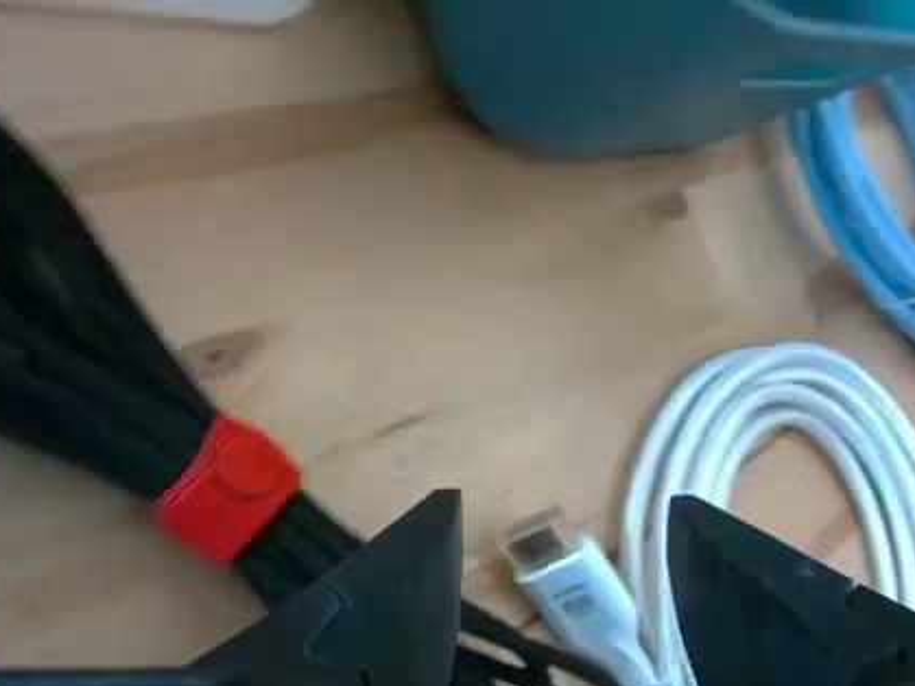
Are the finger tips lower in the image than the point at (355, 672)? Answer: No
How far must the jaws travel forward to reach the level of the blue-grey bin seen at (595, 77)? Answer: 0.069 meters
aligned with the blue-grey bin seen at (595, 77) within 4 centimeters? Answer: No
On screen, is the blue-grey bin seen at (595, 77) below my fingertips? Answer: No
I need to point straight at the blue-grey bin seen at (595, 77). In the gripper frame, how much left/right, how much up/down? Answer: Right: 0.009 meters; up: 0.069 meters
